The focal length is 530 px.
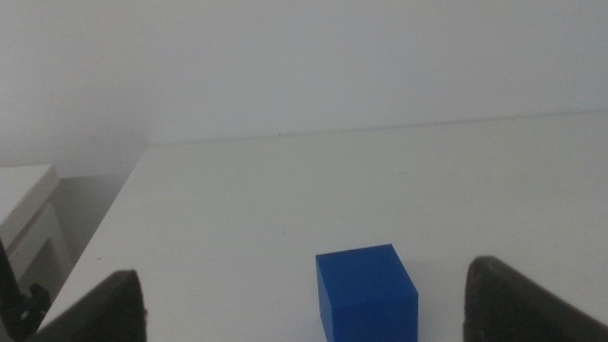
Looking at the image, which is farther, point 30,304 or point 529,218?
point 30,304

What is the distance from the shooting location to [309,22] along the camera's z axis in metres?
0.592

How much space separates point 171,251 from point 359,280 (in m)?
0.204

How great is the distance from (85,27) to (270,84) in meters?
0.215

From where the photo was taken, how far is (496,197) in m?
0.482

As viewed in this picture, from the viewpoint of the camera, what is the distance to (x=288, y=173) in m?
0.565

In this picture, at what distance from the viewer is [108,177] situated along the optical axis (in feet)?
2.259

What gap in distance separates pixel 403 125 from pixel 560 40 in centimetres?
19.3

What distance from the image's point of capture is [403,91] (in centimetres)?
62.8

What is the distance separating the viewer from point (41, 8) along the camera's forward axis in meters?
0.587

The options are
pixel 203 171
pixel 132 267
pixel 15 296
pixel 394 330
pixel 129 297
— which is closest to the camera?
pixel 129 297

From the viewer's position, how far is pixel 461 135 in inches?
24.06

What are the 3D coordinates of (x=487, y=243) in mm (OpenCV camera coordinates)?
(143, 57, 421)

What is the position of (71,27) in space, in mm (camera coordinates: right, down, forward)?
(-261, -160, 596)

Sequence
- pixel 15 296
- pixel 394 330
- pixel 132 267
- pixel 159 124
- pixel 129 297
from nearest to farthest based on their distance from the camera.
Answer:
pixel 129 297 < pixel 394 330 < pixel 132 267 < pixel 15 296 < pixel 159 124

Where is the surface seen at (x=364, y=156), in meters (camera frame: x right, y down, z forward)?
(0.067, -0.016, 0.587)

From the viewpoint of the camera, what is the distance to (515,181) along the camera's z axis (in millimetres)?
506

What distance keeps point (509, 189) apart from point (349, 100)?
0.219 m

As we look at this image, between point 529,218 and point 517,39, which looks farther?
point 517,39

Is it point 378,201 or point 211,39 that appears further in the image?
point 211,39

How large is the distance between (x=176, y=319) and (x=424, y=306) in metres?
0.173

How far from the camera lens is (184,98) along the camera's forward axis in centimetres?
63.5

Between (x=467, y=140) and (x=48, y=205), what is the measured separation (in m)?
0.495
